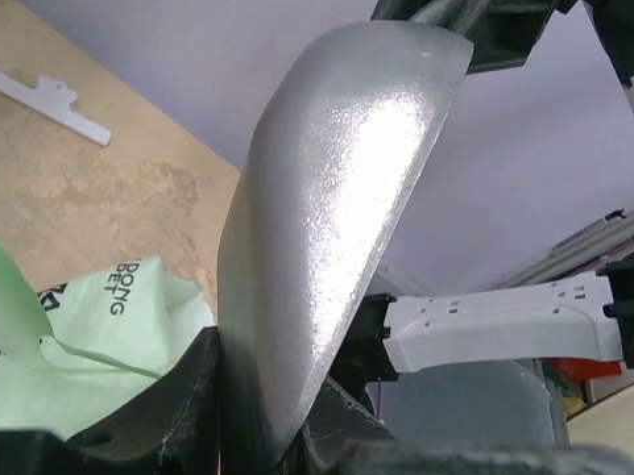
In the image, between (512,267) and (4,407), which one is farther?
(512,267)

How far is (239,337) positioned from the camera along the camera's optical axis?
10.4 centimetres

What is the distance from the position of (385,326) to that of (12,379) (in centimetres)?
33.9

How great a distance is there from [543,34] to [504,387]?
1.877 feet

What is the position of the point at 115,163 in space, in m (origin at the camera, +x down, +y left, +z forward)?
(-0.088, 0.241, 0.600)

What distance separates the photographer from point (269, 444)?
0.087 m

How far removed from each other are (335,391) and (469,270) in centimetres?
77.4

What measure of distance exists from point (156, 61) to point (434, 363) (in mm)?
524

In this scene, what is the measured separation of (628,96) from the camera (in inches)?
12.56

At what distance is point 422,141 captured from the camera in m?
0.102

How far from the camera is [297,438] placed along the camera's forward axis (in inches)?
2.87

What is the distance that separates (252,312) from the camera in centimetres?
9.5

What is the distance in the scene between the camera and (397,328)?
0.488 meters

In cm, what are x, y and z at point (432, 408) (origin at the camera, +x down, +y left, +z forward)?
(24.4, -16.5, 73.2)

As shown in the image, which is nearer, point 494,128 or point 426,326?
point 426,326

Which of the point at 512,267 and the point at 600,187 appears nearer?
the point at 600,187

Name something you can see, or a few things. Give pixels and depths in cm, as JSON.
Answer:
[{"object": "white clip", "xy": [42, 104], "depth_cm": 56.8}]

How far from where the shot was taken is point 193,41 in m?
0.661
